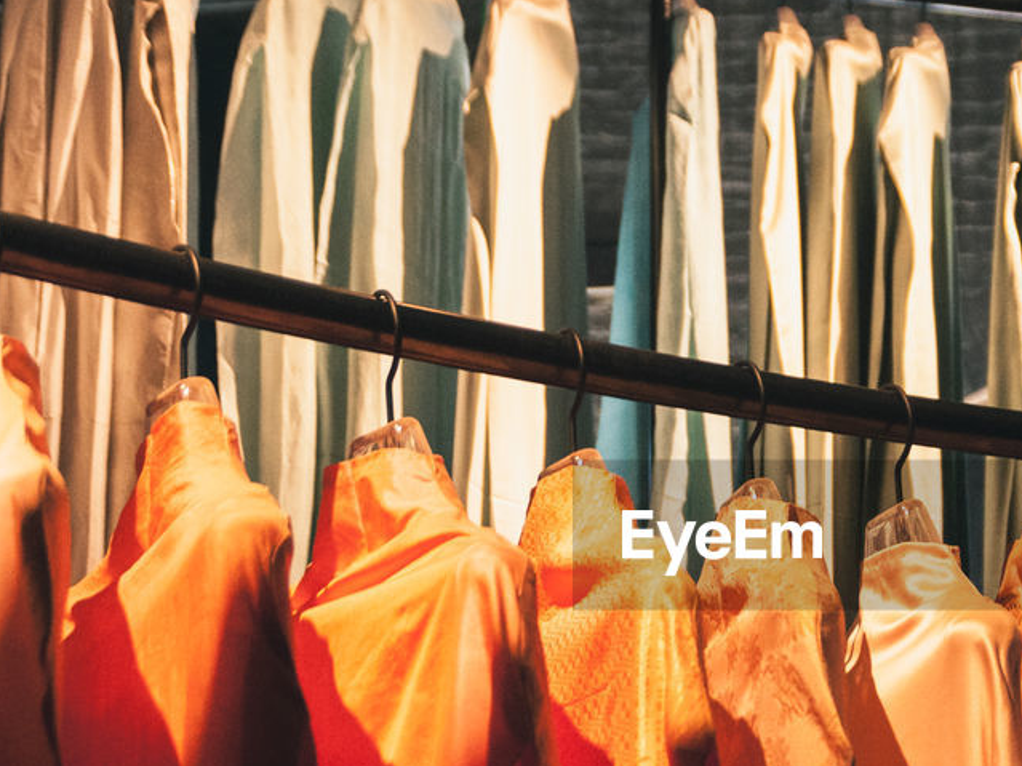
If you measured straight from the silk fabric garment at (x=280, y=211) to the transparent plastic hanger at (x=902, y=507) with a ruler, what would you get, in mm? 929 millimeters or so.
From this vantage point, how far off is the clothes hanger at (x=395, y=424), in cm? The clothes hanger at (x=395, y=424) sits about 218.9 centimeters away.
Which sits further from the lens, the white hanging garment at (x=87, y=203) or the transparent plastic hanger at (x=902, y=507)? The white hanging garment, I'd say.
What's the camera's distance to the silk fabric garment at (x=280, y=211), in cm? Close to 291.6 centimeters.
